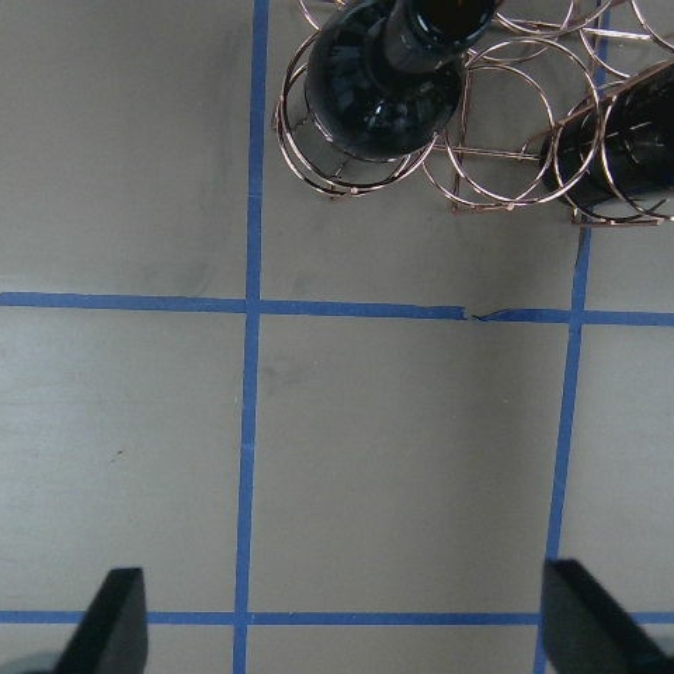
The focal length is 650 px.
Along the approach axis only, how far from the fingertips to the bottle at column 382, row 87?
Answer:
About 126 millimetres
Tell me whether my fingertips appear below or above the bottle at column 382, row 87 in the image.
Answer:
Below
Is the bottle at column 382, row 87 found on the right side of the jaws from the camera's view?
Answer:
Yes
